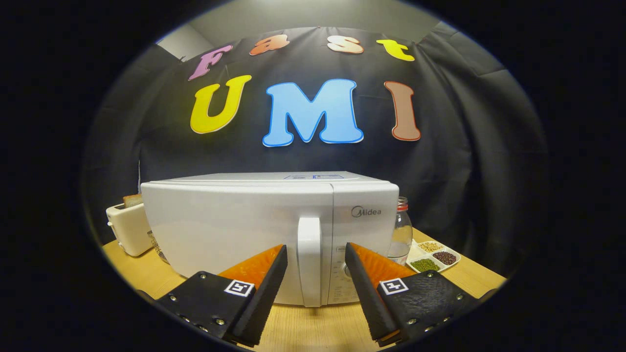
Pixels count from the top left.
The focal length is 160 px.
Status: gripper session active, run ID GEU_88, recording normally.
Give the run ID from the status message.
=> The run ID is GEU_88.
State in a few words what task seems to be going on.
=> Probably opening the microwave door.
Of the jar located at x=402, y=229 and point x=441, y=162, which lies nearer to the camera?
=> The jar located at x=402, y=229.
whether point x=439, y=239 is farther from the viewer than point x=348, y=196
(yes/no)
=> Yes.
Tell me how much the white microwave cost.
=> The photo can't show what the microwave cost, so I can't tell.
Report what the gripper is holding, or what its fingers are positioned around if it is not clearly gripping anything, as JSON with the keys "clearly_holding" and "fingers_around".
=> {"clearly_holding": null, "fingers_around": "white vertical door handle"}
